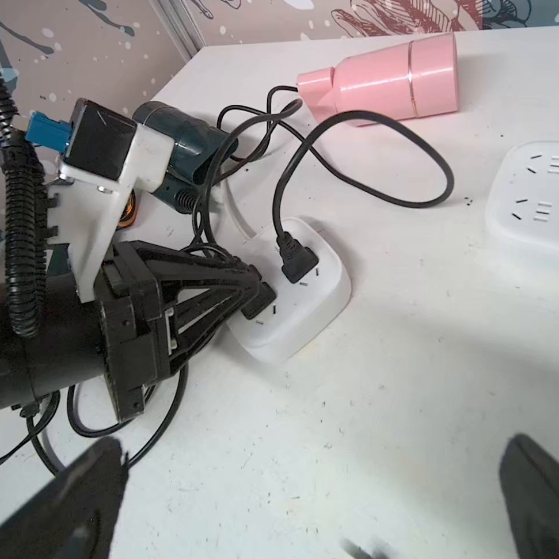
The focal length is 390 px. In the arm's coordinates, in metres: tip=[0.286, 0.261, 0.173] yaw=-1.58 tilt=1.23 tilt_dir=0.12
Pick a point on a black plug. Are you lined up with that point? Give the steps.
Black plug: at (299, 258)
Going straight down, the gripper lands at: (418, 545)
Offset right in the picture ≈ -0.055 m
Offset up in the picture ≈ 0.161 m
Picture right, in the arm's axes = (cos(yaw), sin(yaw)) = (cos(-1.58), sin(-1.58)) = (-0.009, -1.000)
Picture up, in the arm's axes = (-sin(yaw), cos(yaw)) = (1.000, -0.009)
Move = offset right × picture right + offset up × picture up = -0.055 × (-0.009, -1.000) + 0.161 × (1.000, -0.009) = (0.161, 0.054) m
Target = tip + move = (0.286, 0.261) + (0.161, 0.054) = (0.447, 0.315) m
Length of the move = √(0.161² + 0.054²) = 0.170 m
Lined up (within 0.02 m)? 0.170 ≥ 0.02, so no
